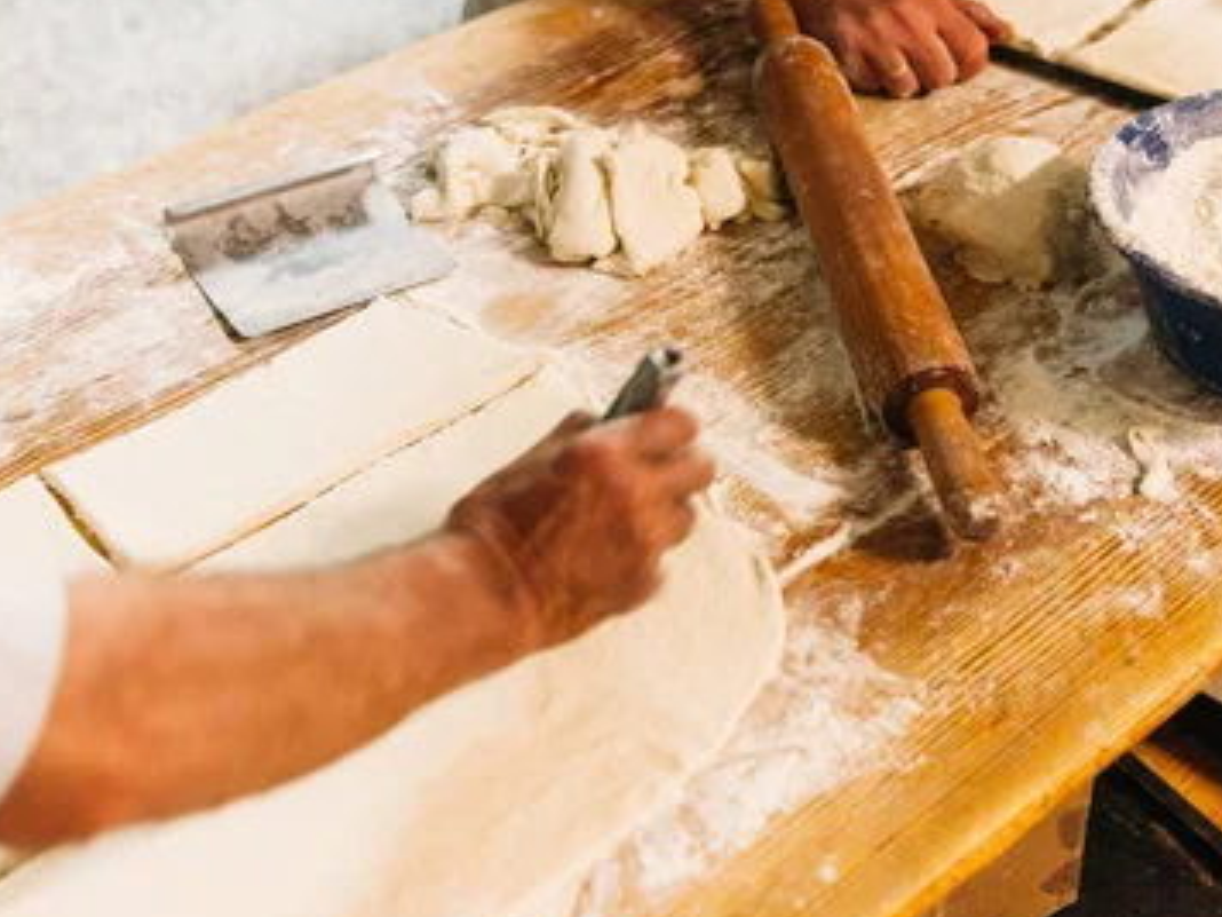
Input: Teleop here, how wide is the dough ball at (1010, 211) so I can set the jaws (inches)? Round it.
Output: 4
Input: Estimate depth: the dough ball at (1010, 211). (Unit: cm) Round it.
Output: 141
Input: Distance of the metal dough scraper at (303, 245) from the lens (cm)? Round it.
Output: 147
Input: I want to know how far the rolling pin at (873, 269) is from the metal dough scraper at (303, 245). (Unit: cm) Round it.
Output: 33
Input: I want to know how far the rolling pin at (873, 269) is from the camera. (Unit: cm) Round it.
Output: 135
